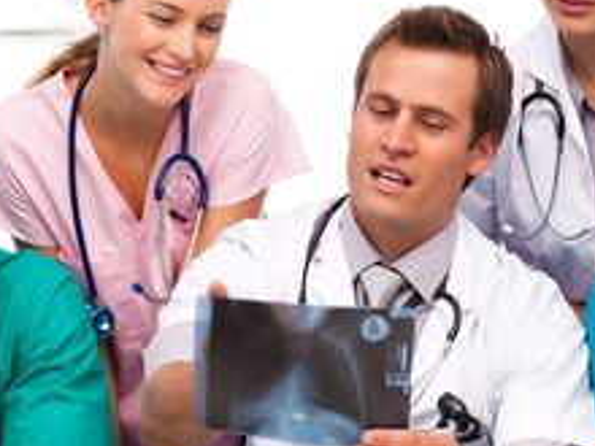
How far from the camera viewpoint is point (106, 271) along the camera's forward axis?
3.97 m

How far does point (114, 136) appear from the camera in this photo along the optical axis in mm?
4013

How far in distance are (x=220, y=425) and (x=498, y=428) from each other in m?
0.46

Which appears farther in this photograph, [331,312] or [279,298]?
[279,298]

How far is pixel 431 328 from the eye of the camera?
3.57 metres

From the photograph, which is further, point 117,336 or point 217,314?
point 117,336

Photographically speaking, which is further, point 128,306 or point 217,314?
point 128,306

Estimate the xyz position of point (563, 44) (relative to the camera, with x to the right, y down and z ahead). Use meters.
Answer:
(0.41, -0.27, 3.97)

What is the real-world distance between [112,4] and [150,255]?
384 millimetres

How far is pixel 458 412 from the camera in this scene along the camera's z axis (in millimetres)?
3465

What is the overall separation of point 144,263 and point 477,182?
0.52 m

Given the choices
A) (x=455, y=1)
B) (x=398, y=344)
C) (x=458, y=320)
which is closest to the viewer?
(x=398, y=344)

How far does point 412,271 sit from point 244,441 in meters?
0.35

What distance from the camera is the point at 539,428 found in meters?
3.42

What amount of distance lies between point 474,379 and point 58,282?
62 cm

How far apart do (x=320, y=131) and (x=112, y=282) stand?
1467 millimetres

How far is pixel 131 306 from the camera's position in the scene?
3952 millimetres

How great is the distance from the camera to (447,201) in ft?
11.8

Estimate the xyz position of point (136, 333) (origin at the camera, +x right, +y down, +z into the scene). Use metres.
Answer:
(-0.24, 0.17, 3.96)

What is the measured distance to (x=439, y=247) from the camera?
3625 mm

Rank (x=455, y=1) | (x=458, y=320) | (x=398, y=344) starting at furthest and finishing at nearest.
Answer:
1. (x=455, y=1)
2. (x=458, y=320)
3. (x=398, y=344)

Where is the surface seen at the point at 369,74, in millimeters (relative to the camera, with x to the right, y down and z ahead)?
(99, -206, 3615)

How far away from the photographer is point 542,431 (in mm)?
3414
